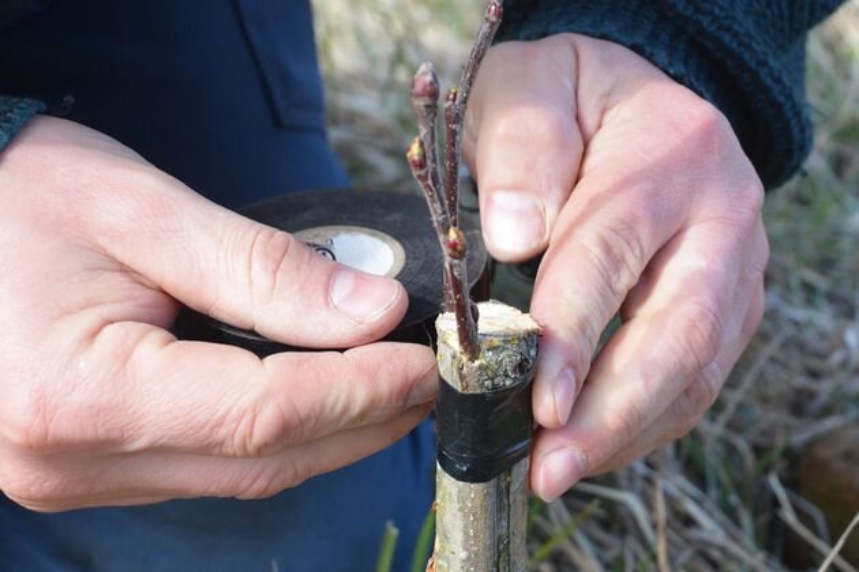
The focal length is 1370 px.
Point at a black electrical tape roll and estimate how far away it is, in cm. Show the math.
Pixel: (375, 221)
Edges: (182, 311), (479, 234)
Size in pixels = sqrt((479 - 182)^2 + (311 - 234)^2) = 307 px
Actual size ≈ 7.9 cm
Distance = focal length * actual size / size in pixels = 1370 * 7.9 / 307 = 35.3 cm
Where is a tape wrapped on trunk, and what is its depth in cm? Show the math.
Pixel: (483, 431)
Edges: (438, 459), (529, 401)
Size in pixels = sqrt((529 - 438)^2 + (459 - 401)^2) = 108 px
Actual size ≈ 2.3 cm
Distance = focal length * actual size / size in pixels = 1370 * 2.3 / 108 = 29.2 cm
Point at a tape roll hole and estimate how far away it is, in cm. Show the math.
Pixel: (356, 248)
Edges: (295, 233), (404, 260)
Size in pixels = sqrt((404 - 295)^2 + (260 - 233)^2) = 112 px
Actual size ≈ 2.8 cm
Distance = focal length * actual size / size in pixels = 1370 * 2.8 / 112 = 34.2 cm
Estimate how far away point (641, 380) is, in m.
0.32
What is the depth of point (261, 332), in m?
0.30
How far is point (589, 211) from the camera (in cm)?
33.3
